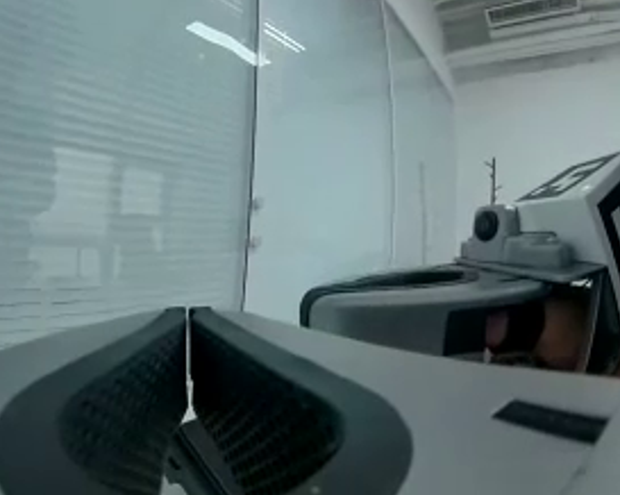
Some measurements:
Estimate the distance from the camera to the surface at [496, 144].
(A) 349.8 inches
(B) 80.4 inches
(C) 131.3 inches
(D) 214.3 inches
C

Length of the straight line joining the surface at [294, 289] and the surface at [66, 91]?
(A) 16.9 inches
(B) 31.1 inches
B

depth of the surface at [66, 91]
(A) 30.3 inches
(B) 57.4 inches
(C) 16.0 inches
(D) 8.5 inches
C

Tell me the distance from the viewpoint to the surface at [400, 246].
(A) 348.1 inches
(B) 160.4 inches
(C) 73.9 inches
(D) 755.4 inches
C

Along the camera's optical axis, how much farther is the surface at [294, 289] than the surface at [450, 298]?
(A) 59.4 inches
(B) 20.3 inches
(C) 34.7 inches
C

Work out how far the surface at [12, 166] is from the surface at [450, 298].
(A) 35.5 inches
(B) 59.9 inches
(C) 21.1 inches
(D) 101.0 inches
C

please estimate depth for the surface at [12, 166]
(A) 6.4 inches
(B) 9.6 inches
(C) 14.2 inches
C

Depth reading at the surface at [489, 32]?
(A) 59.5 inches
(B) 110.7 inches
B

